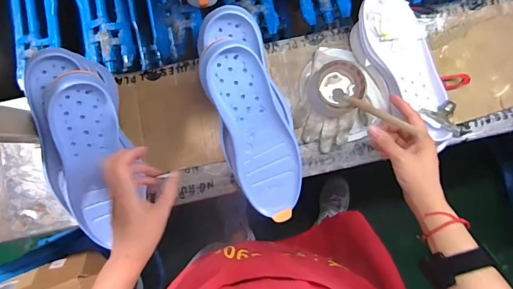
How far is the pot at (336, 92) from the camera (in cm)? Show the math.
Edges: (307, 88), (366, 88)
Real span: about 9.6 cm
Apparent span = 366 - 307 = 59 px
Focal length: about 370 px
Distance from the camera = focal length * real span / apparent span = 370 * 9.6 / 59 = 60.2 cm
